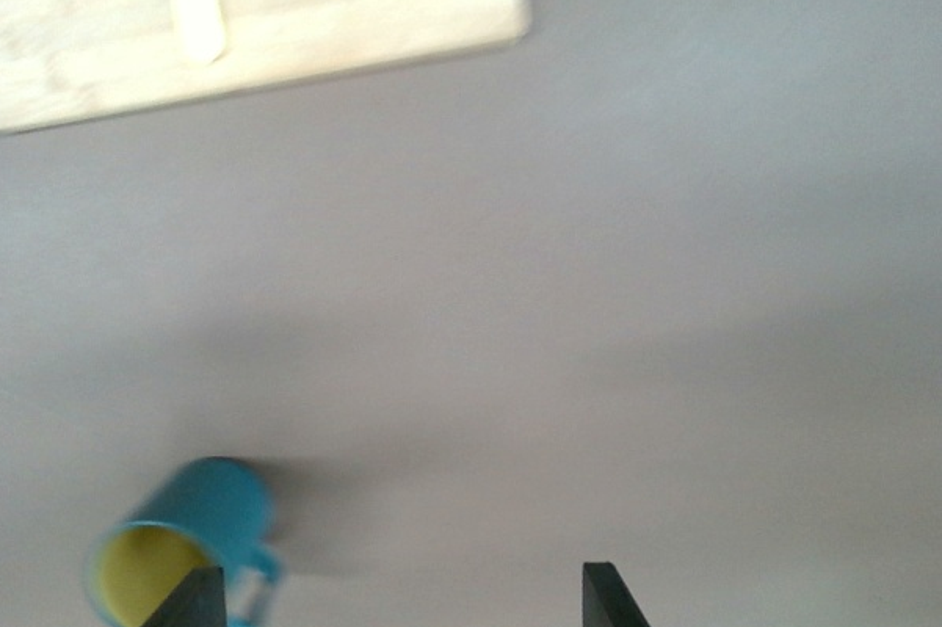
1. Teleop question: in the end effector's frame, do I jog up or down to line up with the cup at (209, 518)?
In gripper coordinates, pointing straight at the cup at (209, 518) requires the gripper to move down.
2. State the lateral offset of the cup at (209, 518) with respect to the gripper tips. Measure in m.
Seen from the wrist camera, the cup at (209, 518) is offset from the fingertips by 0.129 m to the left.
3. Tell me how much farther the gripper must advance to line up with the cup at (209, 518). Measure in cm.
The approach-axis offset between the TCP and the cup at (209, 518) is 19.5 cm.
